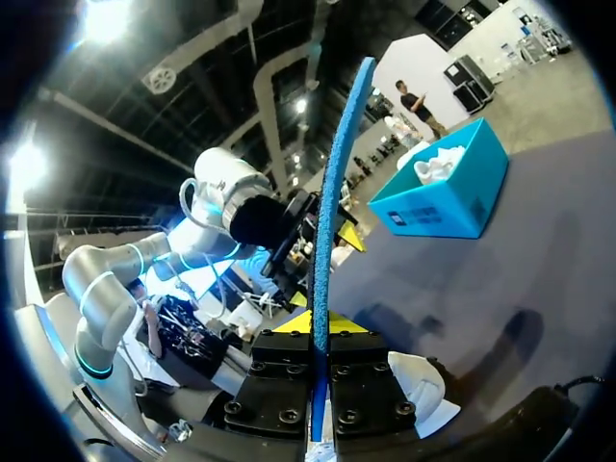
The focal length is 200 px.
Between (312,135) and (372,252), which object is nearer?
(372,252)

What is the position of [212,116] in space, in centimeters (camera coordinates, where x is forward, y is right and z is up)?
(407.4, -286.5, 314.6)

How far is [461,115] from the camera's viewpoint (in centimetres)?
367.5

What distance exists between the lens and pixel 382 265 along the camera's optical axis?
1.889ft

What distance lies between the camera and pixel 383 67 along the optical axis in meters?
4.11

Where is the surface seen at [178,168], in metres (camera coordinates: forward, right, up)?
(4.523, -4.097, 1.945)

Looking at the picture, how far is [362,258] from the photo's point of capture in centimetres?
73.6

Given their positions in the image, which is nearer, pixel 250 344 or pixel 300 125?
pixel 250 344

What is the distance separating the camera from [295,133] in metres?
7.21

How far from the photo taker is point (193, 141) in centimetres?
428.0

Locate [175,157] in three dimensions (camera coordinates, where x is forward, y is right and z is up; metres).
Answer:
(4.135, -3.946, 2.149)

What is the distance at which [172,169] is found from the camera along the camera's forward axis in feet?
14.32

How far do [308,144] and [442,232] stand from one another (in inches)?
308.30

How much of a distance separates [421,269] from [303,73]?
6763 millimetres

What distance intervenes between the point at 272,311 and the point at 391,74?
6877 millimetres

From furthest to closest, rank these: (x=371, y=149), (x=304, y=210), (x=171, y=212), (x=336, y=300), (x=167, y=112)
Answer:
(x=371, y=149) > (x=171, y=212) > (x=167, y=112) > (x=336, y=300) > (x=304, y=210)

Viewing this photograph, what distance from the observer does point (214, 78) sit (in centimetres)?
311.4

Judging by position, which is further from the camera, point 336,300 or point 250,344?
point 250,344

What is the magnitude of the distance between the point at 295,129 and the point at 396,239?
785.9 centimetres

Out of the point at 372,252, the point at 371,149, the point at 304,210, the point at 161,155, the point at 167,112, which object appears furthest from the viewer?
the point at 371,149

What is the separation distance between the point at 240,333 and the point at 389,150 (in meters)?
7.46

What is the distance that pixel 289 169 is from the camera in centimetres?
746.8

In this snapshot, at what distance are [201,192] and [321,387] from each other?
0.38 metres
